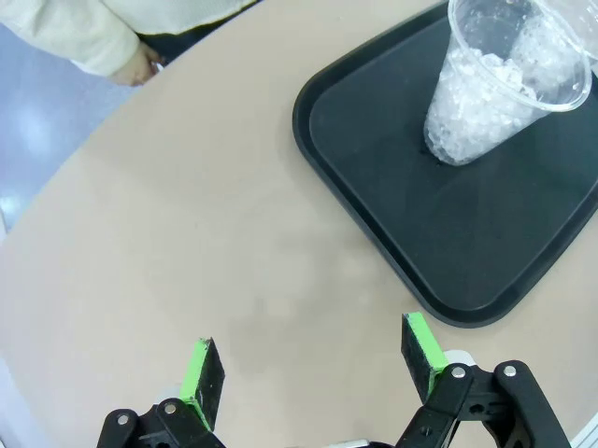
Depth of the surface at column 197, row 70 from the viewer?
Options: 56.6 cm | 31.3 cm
31.3 cm
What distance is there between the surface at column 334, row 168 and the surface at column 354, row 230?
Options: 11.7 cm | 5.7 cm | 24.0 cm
5.7 cm
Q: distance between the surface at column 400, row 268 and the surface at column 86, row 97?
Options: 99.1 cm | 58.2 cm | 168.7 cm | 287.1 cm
168.7 cm
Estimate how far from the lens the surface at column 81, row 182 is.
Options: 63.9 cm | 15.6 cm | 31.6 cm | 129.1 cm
31.6 cm
